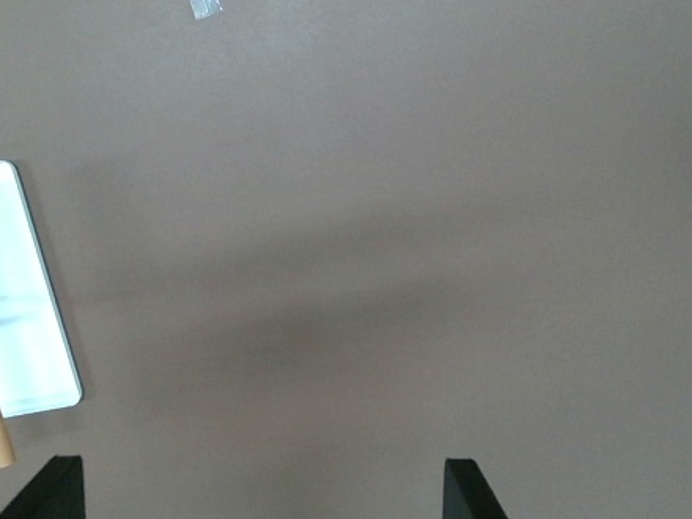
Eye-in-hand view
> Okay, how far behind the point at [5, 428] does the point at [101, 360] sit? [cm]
The range offset of the point at [101, 360] beyond the point at [5, 428] is 9.7 cm.
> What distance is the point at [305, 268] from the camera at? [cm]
Relative to the camera, the point at [305, 268] sits at a depth of 57.1 cm.
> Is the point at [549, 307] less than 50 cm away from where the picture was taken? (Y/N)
N
